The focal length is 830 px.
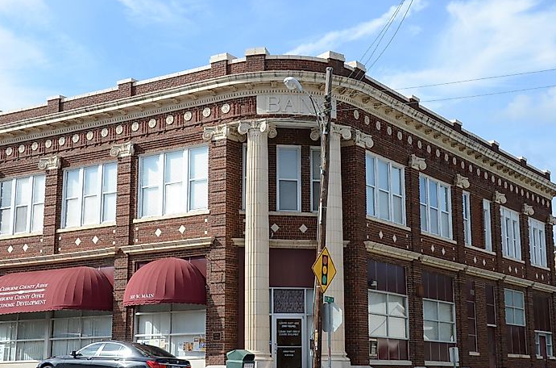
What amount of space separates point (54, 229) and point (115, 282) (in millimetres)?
4028

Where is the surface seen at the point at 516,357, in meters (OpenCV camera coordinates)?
(11.59, 8.39, 40.48)

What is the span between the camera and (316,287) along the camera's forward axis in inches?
895

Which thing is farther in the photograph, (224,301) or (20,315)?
(20,315)

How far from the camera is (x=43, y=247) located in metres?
32.5

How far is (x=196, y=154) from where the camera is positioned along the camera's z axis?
97.1ft

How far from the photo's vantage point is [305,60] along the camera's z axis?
2878 cm

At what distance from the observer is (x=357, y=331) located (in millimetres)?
28139

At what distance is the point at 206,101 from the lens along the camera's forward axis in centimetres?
2925

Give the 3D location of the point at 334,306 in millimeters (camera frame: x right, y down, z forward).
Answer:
(1513, 3252, 22212)

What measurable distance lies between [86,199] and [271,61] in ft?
30.5

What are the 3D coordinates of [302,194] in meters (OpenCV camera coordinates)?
(0.85, 0.35, 28.80)

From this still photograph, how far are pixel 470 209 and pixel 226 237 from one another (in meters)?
15.0

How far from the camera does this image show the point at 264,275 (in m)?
27.1

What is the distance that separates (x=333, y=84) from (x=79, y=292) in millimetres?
11556

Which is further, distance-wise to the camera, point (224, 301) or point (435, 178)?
point (435, 178)

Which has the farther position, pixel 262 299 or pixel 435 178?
pixel 435 178

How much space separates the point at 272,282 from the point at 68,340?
28.8ft

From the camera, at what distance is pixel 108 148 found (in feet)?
104

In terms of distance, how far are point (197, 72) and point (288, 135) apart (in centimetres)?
403

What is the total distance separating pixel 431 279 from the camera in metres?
34.0
